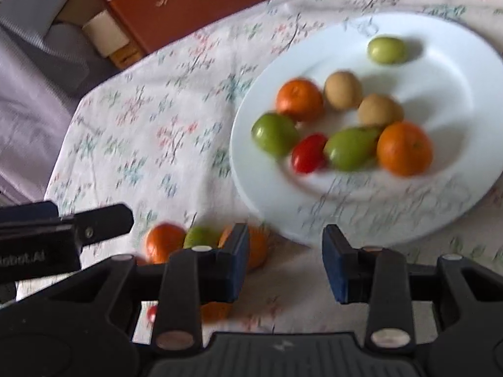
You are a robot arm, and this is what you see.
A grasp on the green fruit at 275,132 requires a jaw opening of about 3.0cm.
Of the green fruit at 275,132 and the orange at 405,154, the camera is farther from the green fruit.
